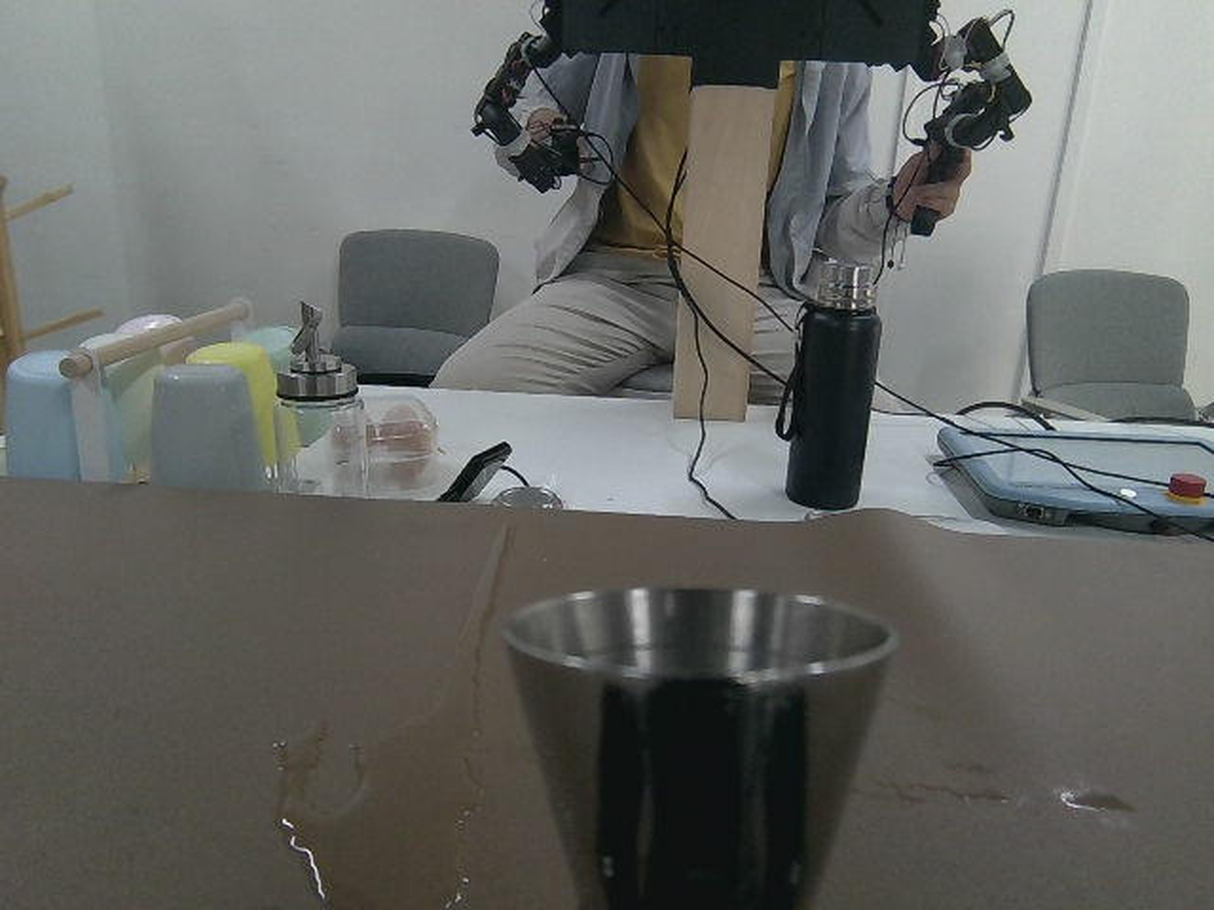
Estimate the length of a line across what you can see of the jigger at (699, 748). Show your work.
True size ≈ 8.0 cm
Edges: (535, 748), (860, 748)
Apparent size = 860 − 535 = 325 px
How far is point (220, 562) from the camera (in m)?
0.45
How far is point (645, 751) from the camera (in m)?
0.19
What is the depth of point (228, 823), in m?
0.27
